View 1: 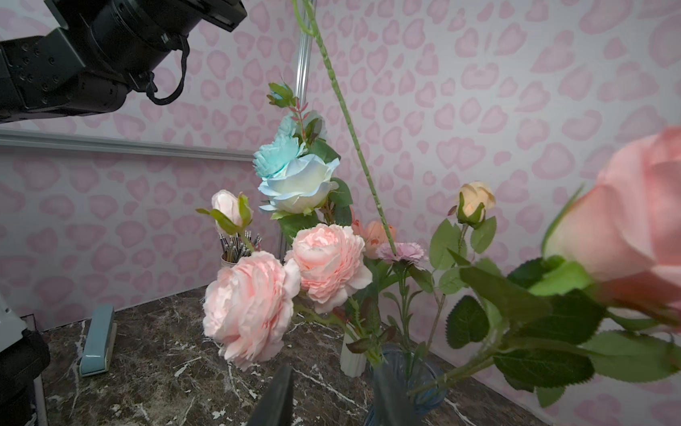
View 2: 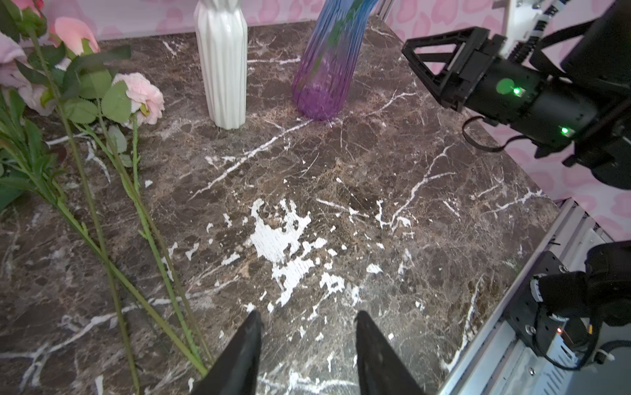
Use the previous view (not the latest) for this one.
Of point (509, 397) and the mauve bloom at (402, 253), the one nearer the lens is the mauve bloom at (402, 253).
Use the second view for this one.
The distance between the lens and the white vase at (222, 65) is 27 centimeters.
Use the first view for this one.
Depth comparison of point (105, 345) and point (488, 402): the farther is point (488, 402).
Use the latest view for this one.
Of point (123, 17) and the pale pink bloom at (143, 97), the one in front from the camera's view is the pale pink bloom at (143, 97).
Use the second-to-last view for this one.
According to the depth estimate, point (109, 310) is 58 centimeters from the camera.
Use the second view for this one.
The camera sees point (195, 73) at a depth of 41 centimeters.
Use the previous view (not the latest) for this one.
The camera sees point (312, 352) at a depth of 66 centimeters.
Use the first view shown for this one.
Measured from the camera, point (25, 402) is 39 centimeters away.
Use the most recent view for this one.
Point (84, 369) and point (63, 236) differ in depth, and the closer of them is point (84, 369).
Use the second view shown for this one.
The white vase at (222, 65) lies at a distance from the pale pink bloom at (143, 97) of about 13 centimeters.
